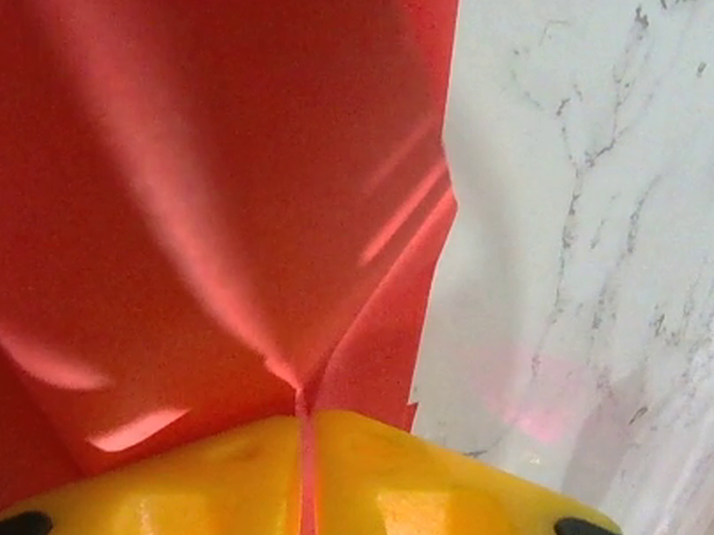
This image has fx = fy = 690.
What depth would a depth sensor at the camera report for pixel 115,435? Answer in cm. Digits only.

7.1

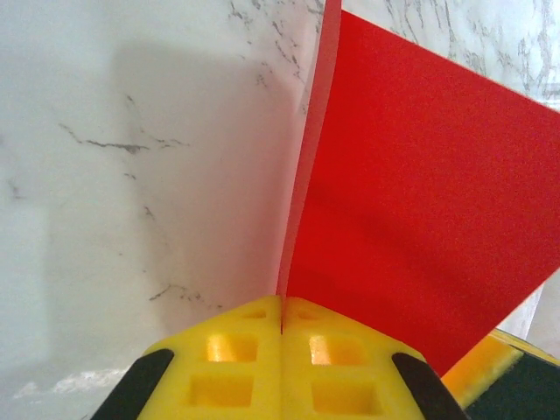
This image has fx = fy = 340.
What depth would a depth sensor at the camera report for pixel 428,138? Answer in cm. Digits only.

9.3

